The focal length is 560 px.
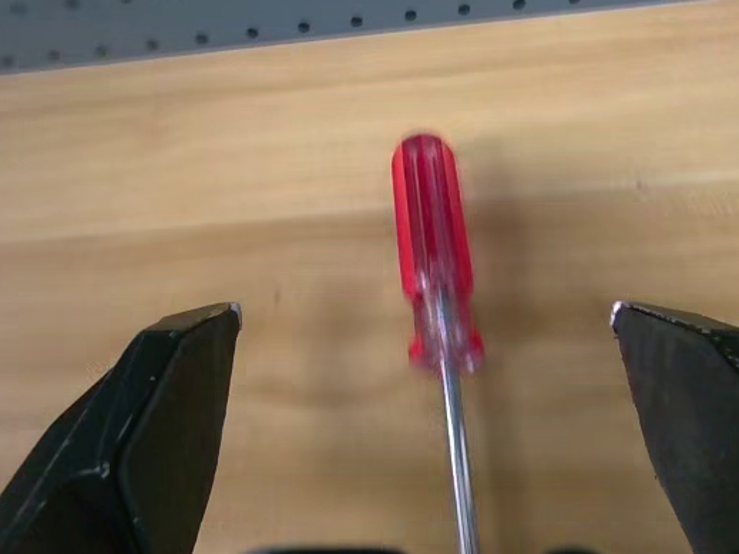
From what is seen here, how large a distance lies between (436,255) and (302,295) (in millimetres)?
49

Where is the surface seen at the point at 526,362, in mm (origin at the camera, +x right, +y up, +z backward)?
(44, -24, -158)

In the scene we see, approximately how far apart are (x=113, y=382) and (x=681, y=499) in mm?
81

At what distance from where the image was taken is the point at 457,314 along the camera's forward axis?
15.1 centimetres

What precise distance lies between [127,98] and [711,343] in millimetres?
252

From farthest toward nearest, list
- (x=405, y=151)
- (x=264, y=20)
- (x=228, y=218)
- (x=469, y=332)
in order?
(x=264, y=20) → (x=228, y=218) → (x=405, y=151) → (x=469, y=332)

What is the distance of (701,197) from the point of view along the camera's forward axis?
0.18 m

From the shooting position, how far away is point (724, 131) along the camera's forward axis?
18.8cm

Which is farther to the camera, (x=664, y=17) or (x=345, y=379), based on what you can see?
(x=664, y=17)

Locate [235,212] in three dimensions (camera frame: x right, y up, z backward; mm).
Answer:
(-49, 24, -207)

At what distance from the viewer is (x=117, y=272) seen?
8.03 inches

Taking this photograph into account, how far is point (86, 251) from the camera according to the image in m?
0.21

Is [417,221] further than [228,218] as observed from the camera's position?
No

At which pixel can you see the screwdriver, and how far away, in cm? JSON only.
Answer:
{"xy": [433, 271], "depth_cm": 15.8}

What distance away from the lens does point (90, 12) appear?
0.24m

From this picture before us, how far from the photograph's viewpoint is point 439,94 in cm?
21.9

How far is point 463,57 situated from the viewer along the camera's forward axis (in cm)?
22.6

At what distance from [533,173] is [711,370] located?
128mm
